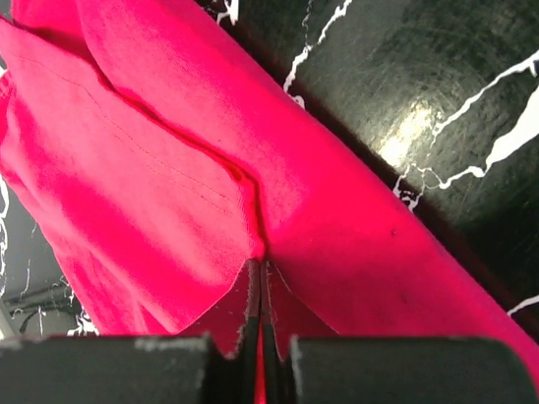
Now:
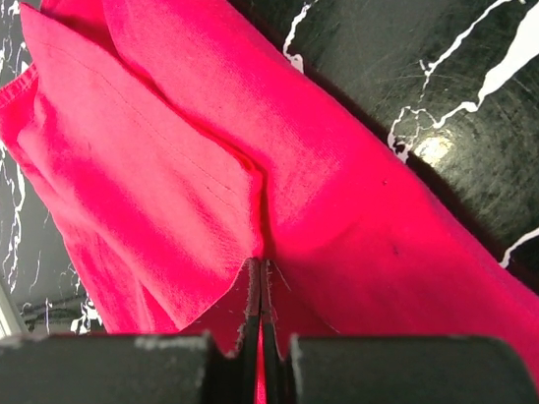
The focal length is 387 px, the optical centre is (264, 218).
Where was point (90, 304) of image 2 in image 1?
[86, 317]
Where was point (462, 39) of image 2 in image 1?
[471, 104]
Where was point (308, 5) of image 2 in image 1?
[310, 46]
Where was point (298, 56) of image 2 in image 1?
[299, 98]
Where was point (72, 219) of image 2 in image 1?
[61, 232]
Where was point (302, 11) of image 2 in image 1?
[303, 51]
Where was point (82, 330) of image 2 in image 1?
hidden
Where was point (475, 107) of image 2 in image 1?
[482, 173]
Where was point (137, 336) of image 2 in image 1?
on the gripper
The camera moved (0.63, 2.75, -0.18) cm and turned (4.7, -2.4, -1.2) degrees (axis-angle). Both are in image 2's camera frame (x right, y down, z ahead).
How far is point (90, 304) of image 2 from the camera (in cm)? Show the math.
In image 1: (86, 317)
Lens distortion: small
With the camera's turn undone = (86, 317) rotated by (-4.7, 2.4, 1.2) degrees = (99, 346)
Parallax in y = 346 - 304 = 42 px
Pixels from centre = 346 - 218 = 128 px
Depth = (focal length * move down - pixels from centre * move ahead) / parallax = (387 * 2.75 - 128 * (-0.18)) / 42 = (1064.25 - (-23.04)) / 42 = 1087.29 / 42 = 25.9 cm
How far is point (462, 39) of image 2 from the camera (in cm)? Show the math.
In image 1: (471, 104)
Lens distortion: small
With the camera's turn undone = (471, 104) rotated by (-4.7, 2.4, 1.2) degrees = (490, 140)
Parallax in y = 140 - 39 = 101 px
Pixels from centre = 140 - 218 = -78 px
Depth = (focal length * move down - pixels from centre * move ahead) / parallax = (387 * 2.75 - (-78) * (-0.18)) / 101 = (1064.25 - 14.04) / 101 = 1050.21 / 101 = 10.4 cm
